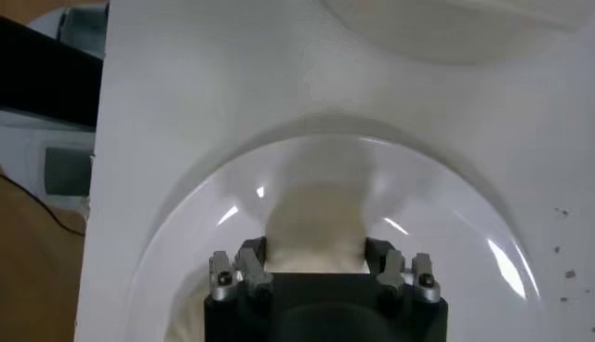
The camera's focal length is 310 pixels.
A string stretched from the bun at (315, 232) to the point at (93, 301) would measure 7.7 inches.
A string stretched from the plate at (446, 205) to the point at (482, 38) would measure 6.1 inches.
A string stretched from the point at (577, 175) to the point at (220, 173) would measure 11.7 inches.
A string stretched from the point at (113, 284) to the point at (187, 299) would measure 2.7 inches.
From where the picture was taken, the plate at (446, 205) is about 9.3 inches away.
